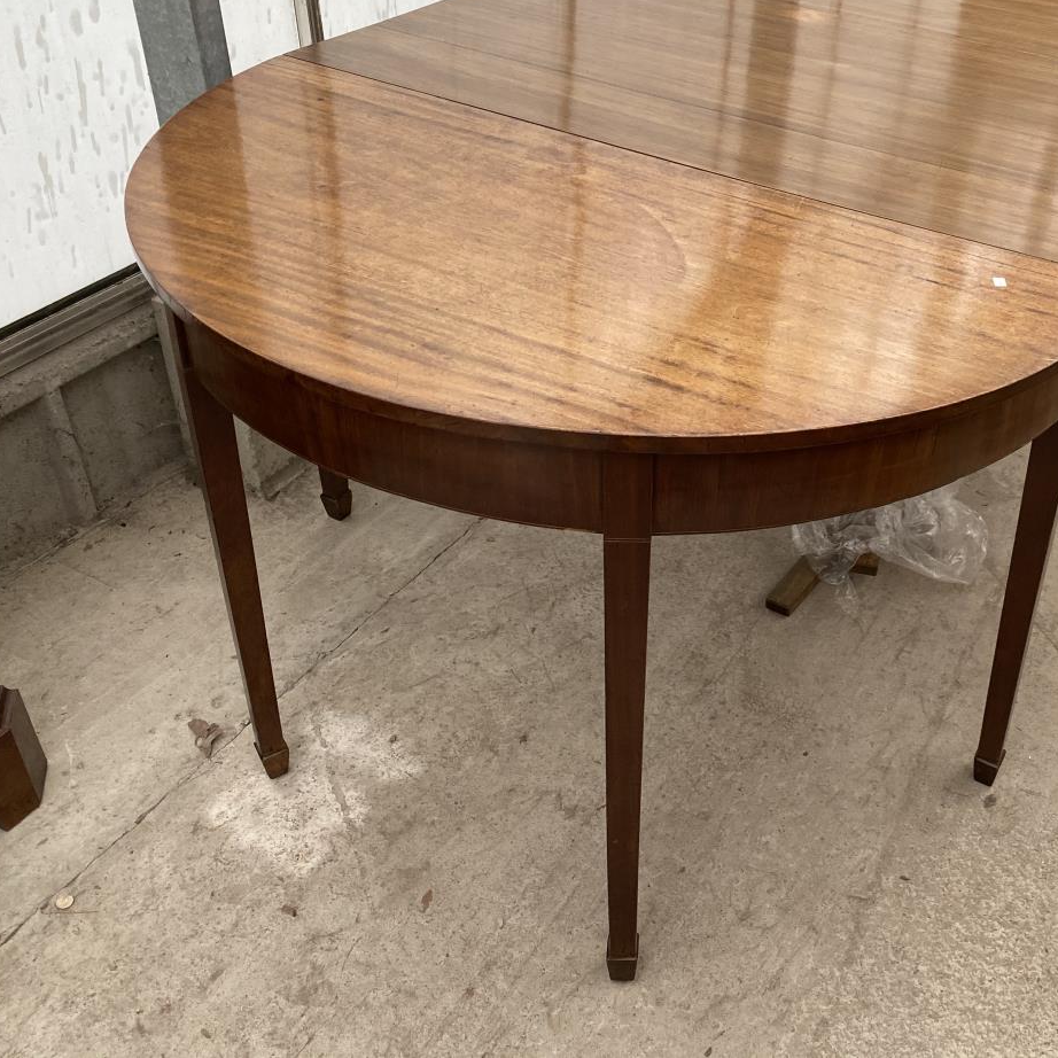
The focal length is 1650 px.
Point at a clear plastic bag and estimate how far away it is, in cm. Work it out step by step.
Location: (899, 538)
Edges: (795, 545), (987, 534)
Apparent size = sqrt((987 - 795)**2 + (545 - 534)**2) = 192 px
True size ~ 36.5 cm
Depth = focal length * true size / apparent size = 1650 * 36.5 / 192 = 313.7 cm
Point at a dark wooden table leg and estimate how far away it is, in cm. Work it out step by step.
Location: (623, 697)
Edges: (623, 981), (629, 454)
Apparent size = sqrt((629 - 623)**2 + (981 - 454)**2) = 527 px
True size ~ 66.3 cm
Depth = focal length * true size / apparent size = 1650 * 66.3 / 527 = 207.6 cm
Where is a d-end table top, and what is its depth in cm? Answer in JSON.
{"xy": [730, 169], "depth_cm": 229.4}
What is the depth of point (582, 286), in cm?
201.6
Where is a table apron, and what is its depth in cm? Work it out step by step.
Location: (578, 468)
Edges: (200, 379), (1047, 427)
Apparent size = sqrt((1047 - 200)**2 + (427 - 379)**2) = 848 px
True size ~ 98.3 cm
Depth = focal length * true size / apparent size = 1650 * 98.3 / 848 = 191.3 cm
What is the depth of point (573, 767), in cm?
267.3
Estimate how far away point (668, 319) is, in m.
1.971
